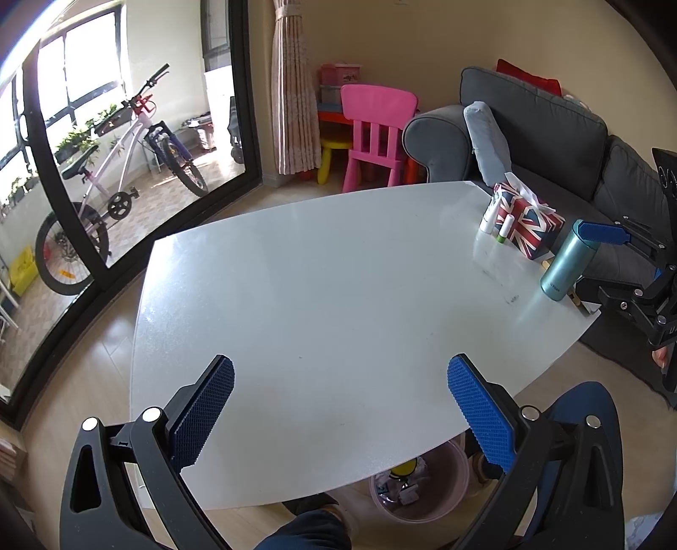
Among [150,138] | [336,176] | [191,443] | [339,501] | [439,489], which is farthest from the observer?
[336,176]

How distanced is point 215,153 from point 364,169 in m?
1.543

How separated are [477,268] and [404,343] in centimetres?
22.4

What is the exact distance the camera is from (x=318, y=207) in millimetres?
548

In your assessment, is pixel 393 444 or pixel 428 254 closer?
pixel 393 444

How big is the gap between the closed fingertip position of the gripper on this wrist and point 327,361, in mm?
200

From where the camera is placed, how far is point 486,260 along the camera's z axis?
45.0 cm

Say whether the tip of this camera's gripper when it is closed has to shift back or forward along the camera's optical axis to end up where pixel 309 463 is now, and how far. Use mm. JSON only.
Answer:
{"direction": "forward", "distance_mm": 105}

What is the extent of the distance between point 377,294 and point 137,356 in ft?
1.293

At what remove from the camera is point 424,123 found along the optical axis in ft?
2.172

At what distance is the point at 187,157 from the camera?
4.127ft

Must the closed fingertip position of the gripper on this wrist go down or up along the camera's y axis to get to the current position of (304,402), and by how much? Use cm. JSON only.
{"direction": "down", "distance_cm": 10.1}

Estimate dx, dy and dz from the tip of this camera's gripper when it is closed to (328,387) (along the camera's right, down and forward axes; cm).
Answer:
(-1.6, 8.6, 16.6)

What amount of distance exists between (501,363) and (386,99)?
1107mm

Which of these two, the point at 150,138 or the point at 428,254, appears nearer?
the point at 428,254

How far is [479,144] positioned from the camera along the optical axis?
606mm

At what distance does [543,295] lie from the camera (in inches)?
15.49

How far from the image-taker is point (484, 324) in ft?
1.164

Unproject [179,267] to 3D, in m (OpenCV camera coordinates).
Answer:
(-0.310, -0.037, 0.427)

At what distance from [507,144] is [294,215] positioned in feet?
3.252

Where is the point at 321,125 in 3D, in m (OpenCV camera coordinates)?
(-0.121, -0.947, 1.310)

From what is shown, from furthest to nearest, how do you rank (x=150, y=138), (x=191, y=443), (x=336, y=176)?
(x=336, y=176), (x=150, y=138), (x=191, y=443)

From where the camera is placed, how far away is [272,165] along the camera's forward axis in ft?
4.598

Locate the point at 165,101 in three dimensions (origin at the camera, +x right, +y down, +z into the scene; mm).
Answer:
(-1450, -1520, 1342)

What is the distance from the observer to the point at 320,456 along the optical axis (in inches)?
9.49

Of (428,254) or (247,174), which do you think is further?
(247,174)

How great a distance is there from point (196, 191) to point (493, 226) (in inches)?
58.04
